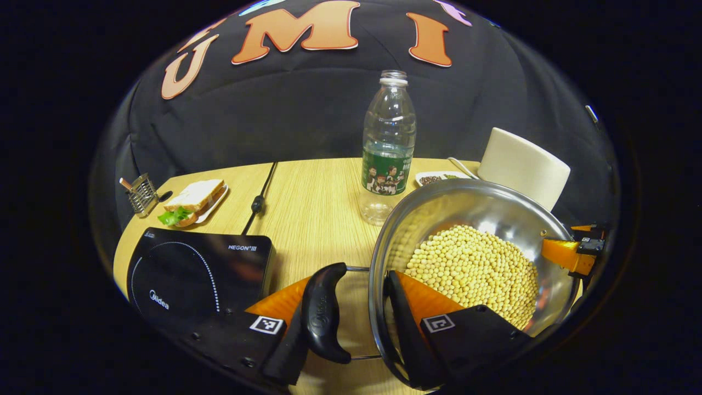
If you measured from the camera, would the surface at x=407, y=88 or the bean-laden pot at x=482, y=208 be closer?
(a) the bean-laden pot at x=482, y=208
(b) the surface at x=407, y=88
(a)
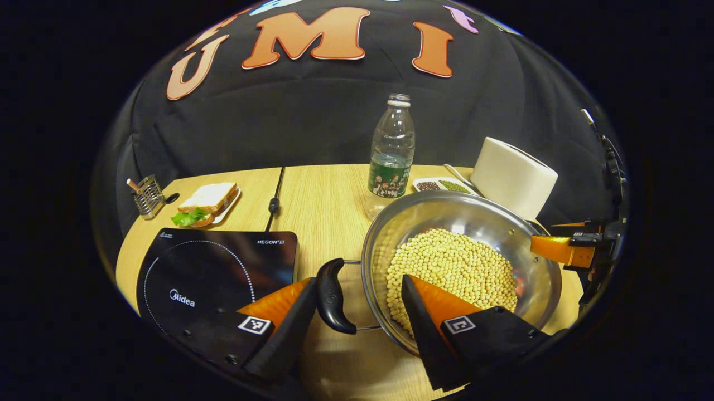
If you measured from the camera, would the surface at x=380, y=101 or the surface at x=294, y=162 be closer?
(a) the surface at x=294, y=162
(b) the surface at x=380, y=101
(b)
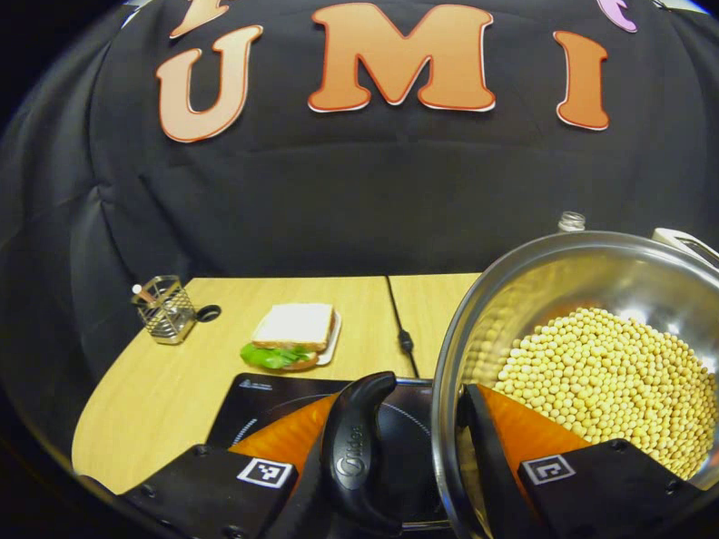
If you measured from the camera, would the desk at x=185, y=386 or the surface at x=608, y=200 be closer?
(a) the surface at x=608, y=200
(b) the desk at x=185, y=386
(b)
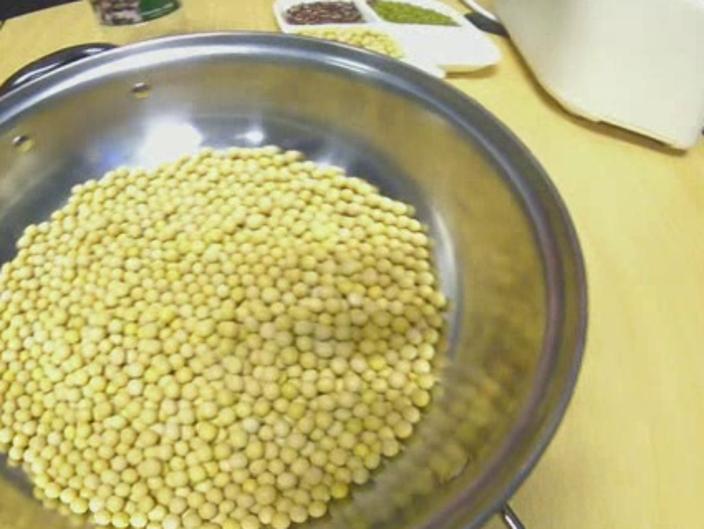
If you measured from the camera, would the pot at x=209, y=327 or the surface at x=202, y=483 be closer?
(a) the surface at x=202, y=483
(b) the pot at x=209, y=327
(a)
